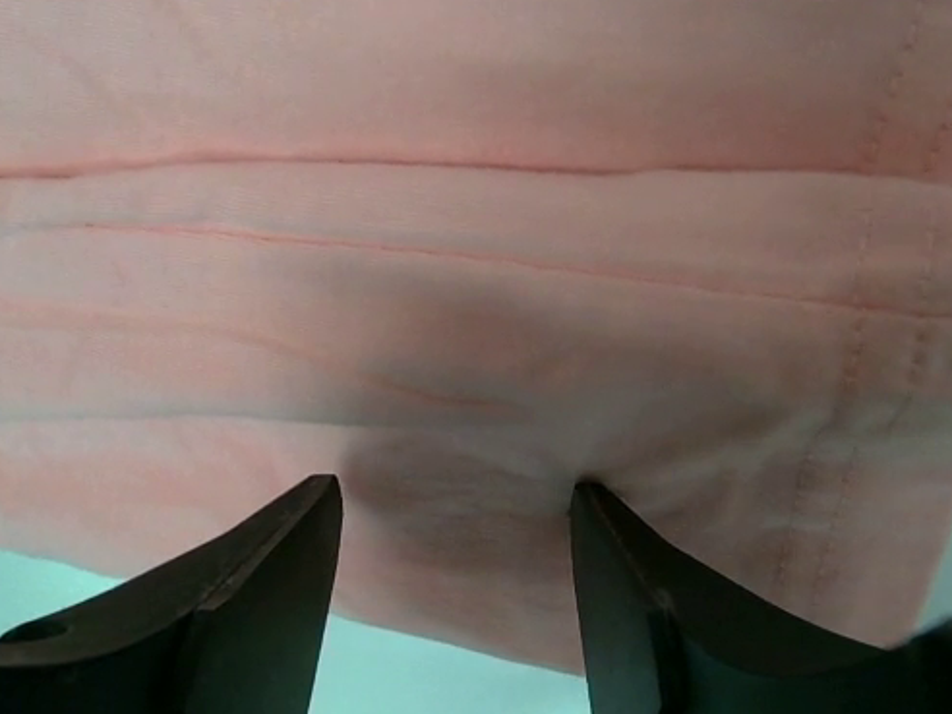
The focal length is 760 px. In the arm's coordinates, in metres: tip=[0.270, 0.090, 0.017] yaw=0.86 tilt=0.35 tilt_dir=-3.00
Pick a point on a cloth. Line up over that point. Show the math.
Cloth: pixel (714, 229)
Going straight down, the gripper lands at: (457, 493)
Error right in the image ≈ 0.039 m
Error up in the image ≈ 0.060 m
Image right, in the arm's axes = (cos(yaw), sin(yaw)) = (cos(0.86), sin(0.86)) = (0.652, 0.758)
Image up, in the arm's axes = (-sin(yaw), cos(yaw)) = (-0.758, 0.652)
Move = error right * image right + error up * image up = 0.039 * (0.652, 0.758) + 0.060 * (-0.758, 0.652) = (-0.020, 0.069) m
New position = tip + move = (0.270, 0.090) + (-0.020, 0.069) = (0.250, 0.159) m
Length of the move = sqrt((-0.020)^2 + 0.069^2) = 0.072 m
Lined up already (within 0.02 m)? 0.072 >= 0.02, so no
